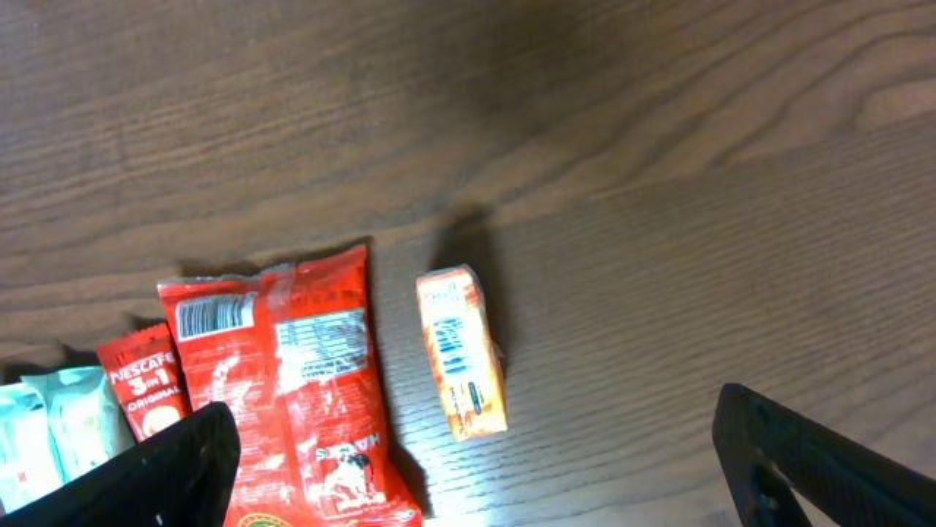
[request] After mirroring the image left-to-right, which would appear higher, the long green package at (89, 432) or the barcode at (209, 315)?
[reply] the barcode
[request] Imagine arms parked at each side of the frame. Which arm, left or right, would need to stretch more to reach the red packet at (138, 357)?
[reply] right
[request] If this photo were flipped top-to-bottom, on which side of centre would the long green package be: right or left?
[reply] left
